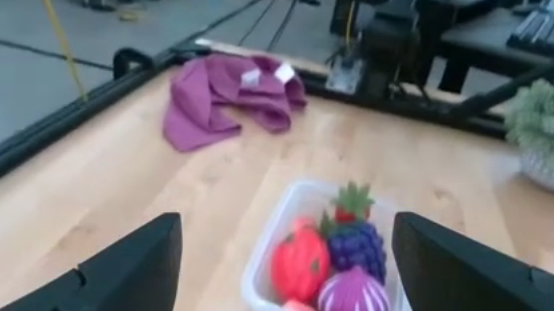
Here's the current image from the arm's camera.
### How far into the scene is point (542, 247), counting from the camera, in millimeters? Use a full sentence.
The camera is separated from point (542, 247) by 478 mm.

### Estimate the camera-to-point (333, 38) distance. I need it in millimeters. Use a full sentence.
Measured from the camera, point (333, 38) is 3850 mm away.

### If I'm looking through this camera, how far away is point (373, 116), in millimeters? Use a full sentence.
The camera is separated from point (373, 116) by 709 mm.

